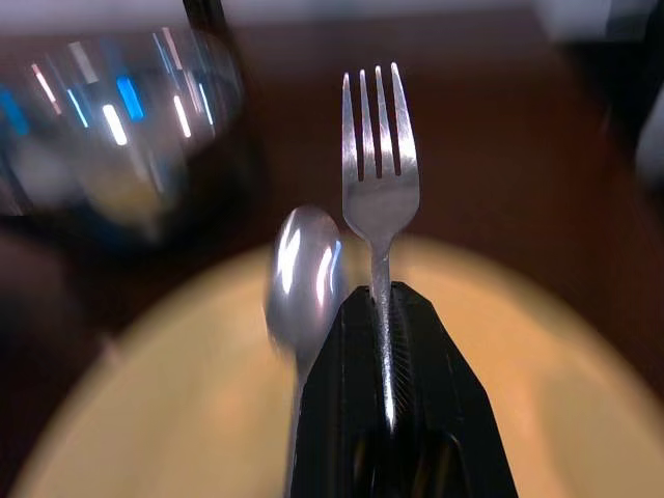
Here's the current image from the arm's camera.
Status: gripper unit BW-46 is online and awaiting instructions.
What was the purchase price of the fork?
The photo cannot show its price.
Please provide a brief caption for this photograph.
Robot gripper holding cutlery over a table
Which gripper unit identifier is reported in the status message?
BW-46
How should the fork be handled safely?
Hold it securely by the handle and keep the tines pointed away from people.
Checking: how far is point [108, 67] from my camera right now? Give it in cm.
about 28.0 centimeters
